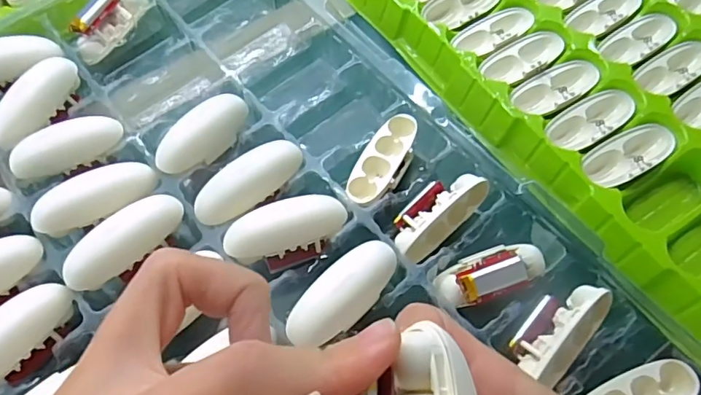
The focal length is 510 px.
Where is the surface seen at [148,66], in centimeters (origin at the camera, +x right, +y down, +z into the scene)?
(-14.7, -9.5, 37.1)

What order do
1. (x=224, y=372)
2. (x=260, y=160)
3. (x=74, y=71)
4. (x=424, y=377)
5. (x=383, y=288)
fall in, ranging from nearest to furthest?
(x=224, y=372) < (x=424, y=377) < (x=383, y=288) < (x=260, y=160) < (x=74, y=71)

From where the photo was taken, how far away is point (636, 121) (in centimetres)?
31.5

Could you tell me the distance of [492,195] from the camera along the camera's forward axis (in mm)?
293

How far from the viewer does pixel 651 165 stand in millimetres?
296

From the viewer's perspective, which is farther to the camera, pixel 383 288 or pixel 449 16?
pixel 449 16

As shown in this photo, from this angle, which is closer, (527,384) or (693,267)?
(527,384)

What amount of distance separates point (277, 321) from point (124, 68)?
0.759ft

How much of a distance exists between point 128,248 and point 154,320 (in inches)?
6.09

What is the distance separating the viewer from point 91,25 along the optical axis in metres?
0.355

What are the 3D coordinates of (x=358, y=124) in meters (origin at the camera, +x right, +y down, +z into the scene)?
(0.005, -0.051, 0.356)

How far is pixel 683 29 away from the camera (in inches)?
13.71

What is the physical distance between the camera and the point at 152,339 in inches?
5.02

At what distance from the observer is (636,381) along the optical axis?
9.43 inches

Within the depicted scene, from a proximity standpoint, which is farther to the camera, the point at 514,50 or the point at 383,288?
the point at 514,50

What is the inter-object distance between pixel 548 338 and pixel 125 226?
22.2 centimetres

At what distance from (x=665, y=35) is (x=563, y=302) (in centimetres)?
21.3

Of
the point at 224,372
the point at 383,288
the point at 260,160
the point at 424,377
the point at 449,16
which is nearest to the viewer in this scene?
the point at 224,372

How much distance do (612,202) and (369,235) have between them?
0.440ft

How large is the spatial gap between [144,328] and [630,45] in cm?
35.5

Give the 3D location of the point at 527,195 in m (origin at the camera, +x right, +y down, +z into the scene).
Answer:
(0.096, -0.001, 0.277)

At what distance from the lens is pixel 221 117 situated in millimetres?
313

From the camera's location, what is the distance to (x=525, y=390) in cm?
15.9
